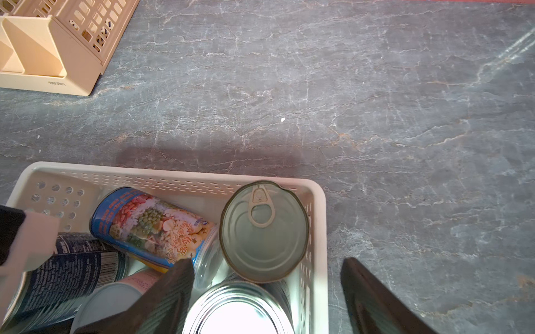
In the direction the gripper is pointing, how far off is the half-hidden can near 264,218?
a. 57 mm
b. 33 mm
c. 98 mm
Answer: a
